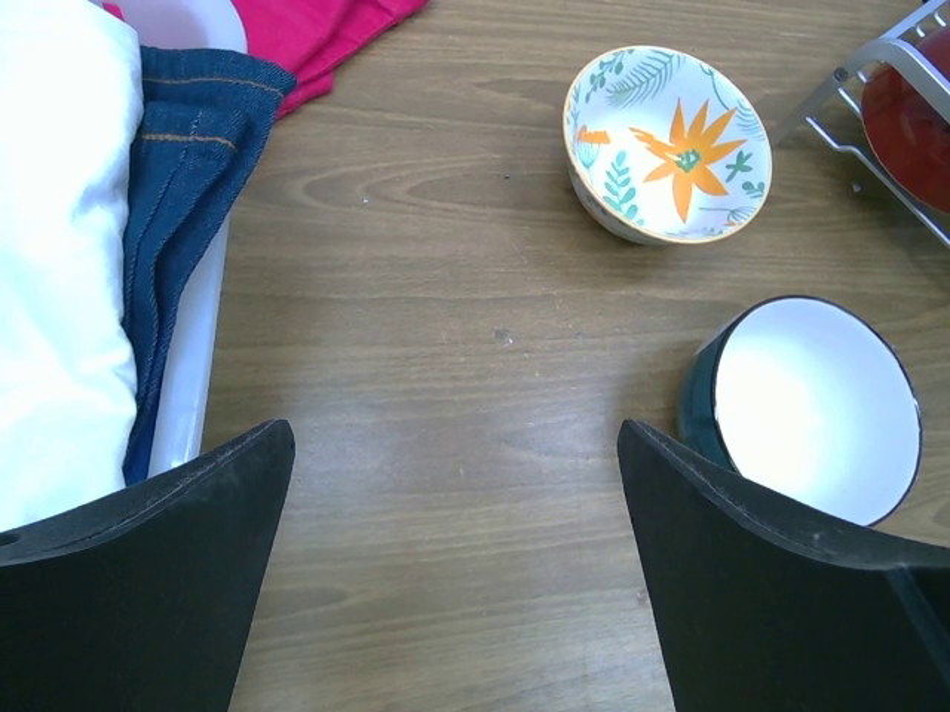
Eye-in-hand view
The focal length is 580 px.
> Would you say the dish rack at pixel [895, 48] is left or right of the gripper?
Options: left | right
right
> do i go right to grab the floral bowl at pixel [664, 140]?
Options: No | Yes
Yes
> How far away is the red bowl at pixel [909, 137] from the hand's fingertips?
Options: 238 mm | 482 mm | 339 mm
339 mm
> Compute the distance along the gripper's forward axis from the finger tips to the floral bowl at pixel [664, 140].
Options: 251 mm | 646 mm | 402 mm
251 mm
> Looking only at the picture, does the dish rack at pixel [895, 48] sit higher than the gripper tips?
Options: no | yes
yes
